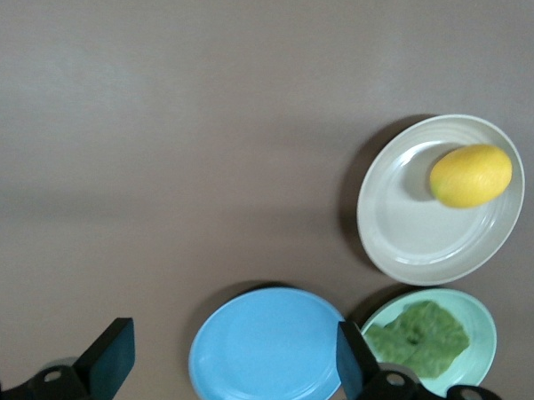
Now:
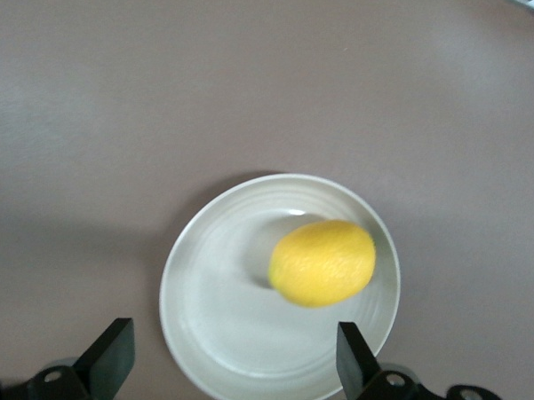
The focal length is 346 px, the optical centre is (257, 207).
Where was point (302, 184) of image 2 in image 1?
[449, 122]
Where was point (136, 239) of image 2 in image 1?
[329, 178]
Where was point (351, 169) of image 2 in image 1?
[480, 103]
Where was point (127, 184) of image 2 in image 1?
[321, 141]
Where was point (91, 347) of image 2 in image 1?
on the gripper
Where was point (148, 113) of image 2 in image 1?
[331, 87]
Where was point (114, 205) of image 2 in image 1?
[313, 157]
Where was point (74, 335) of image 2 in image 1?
[294, 249]
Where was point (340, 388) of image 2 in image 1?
[479, 264]
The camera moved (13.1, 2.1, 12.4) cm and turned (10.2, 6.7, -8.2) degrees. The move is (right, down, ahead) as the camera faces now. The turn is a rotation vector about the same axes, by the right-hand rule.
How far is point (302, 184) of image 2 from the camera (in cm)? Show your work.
In image 1: (449, 122)
Lens distortion: small
With the camera's turn undone = (449, 122) rotated by (-10.2, -6.7, 8.2) degrees = (401, 211)
Disparity in x = 401 - 302 = 99 px
Pixels from centre = 401 - 257 = 144 px
Depth = (focal length * move right - pixels from centre * move ahead) / disparity = (346 * 13.1 - 144 * 12.4) / 99 = (4532.6 - 1785.6) / 99 = 2747 / 99 = 27.7 cm
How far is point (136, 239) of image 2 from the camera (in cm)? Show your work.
In image 1: (329, 178)
Lens distortion: small
With the camera's turn undone = (329, 178) rotated by (-10.2, -6.7, 8.2) degrees = (287, 247)
Disparity in x = 287 - 136 = 151 px
Pixels from centre = 287 - 257 = 30 px
Depth = (focal length * move right - pixels from centre * move ahead) / disparity = (346 * 13.1 - 30 * 12.4) / 151 = (4532.6 - 372) / 151 = 4160.6 / 151 = 27.6 cm
